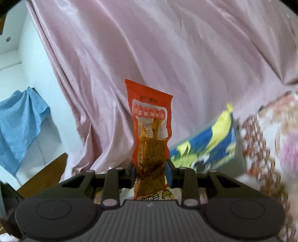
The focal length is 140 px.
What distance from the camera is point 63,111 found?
1.09 m

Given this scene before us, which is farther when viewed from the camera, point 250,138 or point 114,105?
point 114,105

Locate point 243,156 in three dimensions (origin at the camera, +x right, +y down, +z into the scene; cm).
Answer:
(16.3, 4.8, 19.9)

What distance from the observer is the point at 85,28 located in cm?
45.3

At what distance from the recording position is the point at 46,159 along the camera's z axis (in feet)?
3.69

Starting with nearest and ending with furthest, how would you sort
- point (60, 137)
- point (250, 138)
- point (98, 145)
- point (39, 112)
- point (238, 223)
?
1. point (238, 223)
2. point (250, 138)
3. point (98, 145)
4. point (39, 112)
5. point (60, 137)

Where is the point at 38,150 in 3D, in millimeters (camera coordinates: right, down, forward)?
(-1195, 227, 1099)

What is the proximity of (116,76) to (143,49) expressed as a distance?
0.17 meters

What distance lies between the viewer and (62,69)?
1.971 feet

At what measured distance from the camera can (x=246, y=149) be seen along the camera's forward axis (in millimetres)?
206

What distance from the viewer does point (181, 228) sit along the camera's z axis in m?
0.04

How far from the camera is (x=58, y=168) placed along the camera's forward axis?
115.8 centimetres

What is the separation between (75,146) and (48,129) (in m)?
0.48

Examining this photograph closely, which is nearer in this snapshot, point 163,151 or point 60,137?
point 163,151

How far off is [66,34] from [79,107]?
1.562 feet

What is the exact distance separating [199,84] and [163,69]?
0.509ft

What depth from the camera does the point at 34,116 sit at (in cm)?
111.1

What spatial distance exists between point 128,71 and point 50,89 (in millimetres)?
1080

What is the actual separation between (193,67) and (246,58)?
208 mm

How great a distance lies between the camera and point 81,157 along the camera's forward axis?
0.61 m

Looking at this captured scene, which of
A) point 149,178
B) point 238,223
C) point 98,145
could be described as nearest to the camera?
point 238,223

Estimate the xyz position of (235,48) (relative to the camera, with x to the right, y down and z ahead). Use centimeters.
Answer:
(29.2, -28.0, 34.9)

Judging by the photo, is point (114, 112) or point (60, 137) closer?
point (114, 112)
